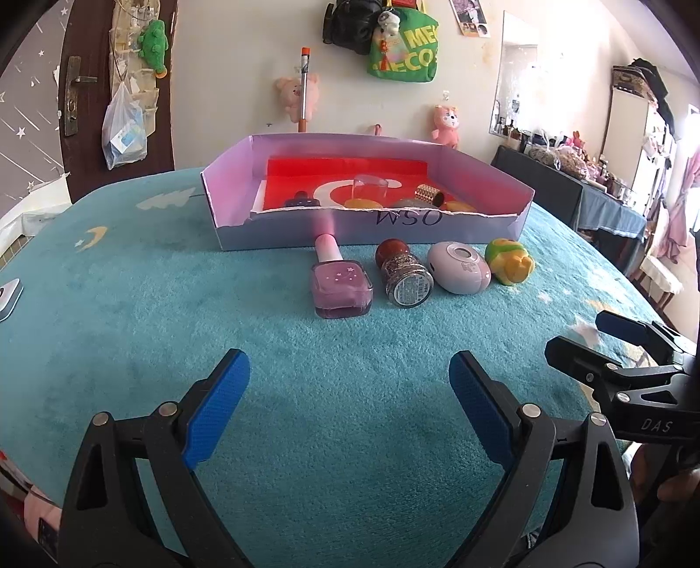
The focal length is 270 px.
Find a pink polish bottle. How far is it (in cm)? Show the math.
Location: (341, 286)
Opposite edges: (311, 277), (366, 274)
Size in pixels = sqrt((366 - 311)**2 + (277 - 274)**2) = 55 px
True size ~ 3.3 cm
Depth = focal length * true size / size in pixels = 270 * 3.3 / 55 = 16.2 cm
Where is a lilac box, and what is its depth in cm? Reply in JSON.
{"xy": [234, 178], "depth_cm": 26.1}
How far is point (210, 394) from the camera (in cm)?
7.6
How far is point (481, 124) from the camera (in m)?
1.223
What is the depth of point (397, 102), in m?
1.118
